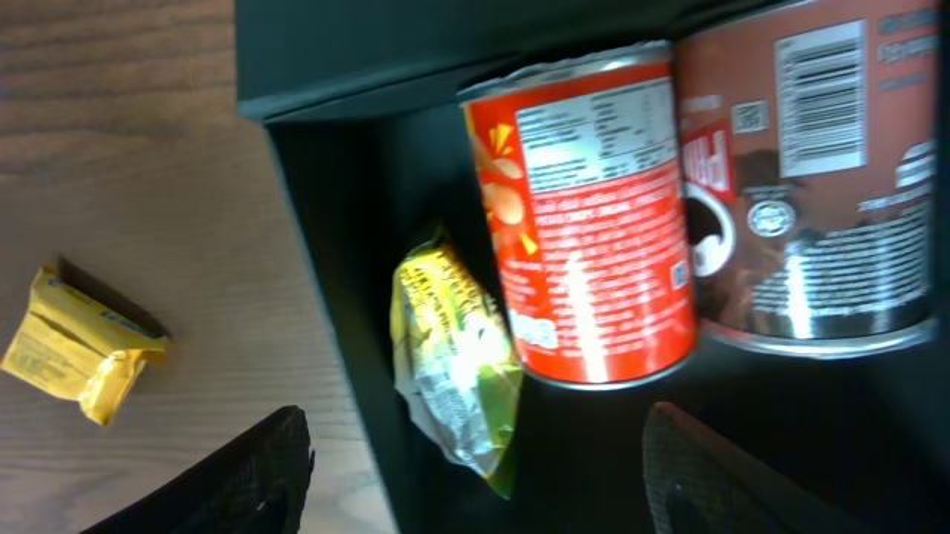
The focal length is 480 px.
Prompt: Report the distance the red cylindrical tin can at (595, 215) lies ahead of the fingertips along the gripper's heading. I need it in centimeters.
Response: 6.2cm more.

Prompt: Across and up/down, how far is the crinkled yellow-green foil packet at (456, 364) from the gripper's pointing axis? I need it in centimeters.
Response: Aligning the claw with the crinkled yellow-green foil packet at (456, 364) in gripper coordinates takes 0.6cm to the left and 4.4cm down.

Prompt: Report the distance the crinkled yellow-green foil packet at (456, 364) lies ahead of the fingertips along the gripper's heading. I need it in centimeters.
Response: 8.5cm more.

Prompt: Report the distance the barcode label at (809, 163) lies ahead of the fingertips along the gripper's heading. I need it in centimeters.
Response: 5.8cm more.

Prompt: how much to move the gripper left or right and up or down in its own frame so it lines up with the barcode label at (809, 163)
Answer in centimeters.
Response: To line the gripper up with the barcode label at (809, 163) in its own frame, it should move 9.2cm to the right and 4.2cm up.

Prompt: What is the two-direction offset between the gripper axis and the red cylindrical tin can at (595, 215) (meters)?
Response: Aligning the claw with the red cylindrical tin can at (595, 215) in the gripper frame takes 0.036m to the right and 0.026m up.

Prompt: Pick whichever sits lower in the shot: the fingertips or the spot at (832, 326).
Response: The fingertips are lower in the shot.

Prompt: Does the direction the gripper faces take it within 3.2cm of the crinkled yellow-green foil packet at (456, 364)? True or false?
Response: False

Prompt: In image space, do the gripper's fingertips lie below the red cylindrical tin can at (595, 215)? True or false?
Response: True.

